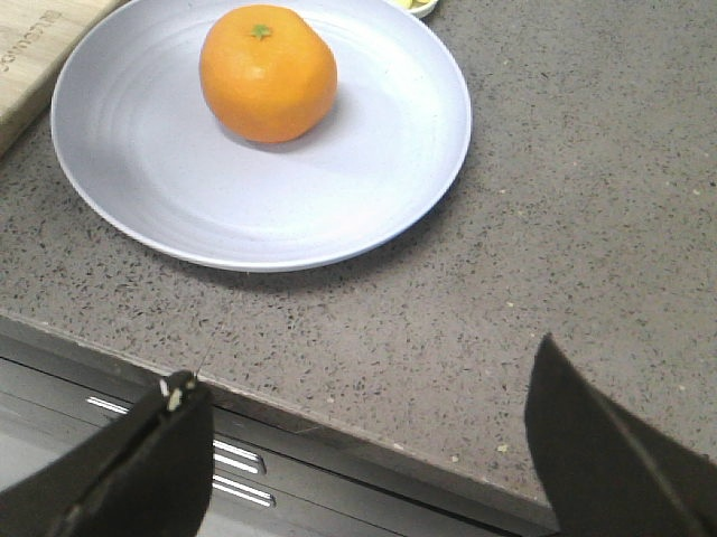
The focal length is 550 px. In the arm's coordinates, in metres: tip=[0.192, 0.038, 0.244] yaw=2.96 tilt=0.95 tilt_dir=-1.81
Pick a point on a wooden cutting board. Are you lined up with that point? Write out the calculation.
Wooden cutting board: at (40, 30)
Where the gripper would land if lowered straight down: (344, 515)
Offset right in the image: about -0.188 m
Offset up in the image: about 0.267 m
Image right, in the arm's axes = (cos(yaw), sin(yaw)) = (cos(2.96), sin(2.96)) = (-0.984, 0.181)
Image up, in the arm's axes = (-sin(yaw), cos(yaw)) = (-0.181, -0.984)
Move = offset right * image right + offset up * image up = -0.188 * (-0.984, 0.181) + 0.267 * (-0.181, -0.984) = (0.137, -0.297) m
Goal = tip + move = (0.192, 0.038) + (0.137, -0.297) = (0.329, -0.259) m
Length of the move = sqrt(0.137^2 + (-0.297)^2) = 0.327 m
Lined up (within 0.02 m)? 0.327 >= 0.02, so no
